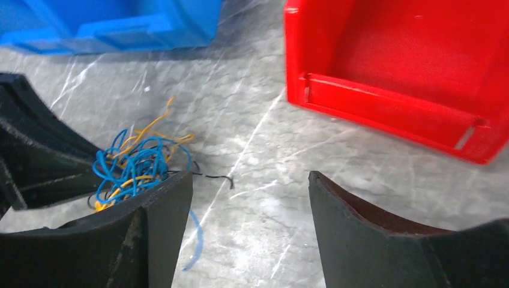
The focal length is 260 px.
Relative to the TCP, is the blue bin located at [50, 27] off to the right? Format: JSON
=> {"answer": false}
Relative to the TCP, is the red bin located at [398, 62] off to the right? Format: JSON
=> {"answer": true}
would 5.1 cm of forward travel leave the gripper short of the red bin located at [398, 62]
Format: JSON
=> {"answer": true}
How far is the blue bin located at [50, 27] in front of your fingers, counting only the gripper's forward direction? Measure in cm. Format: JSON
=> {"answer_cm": 16.8}
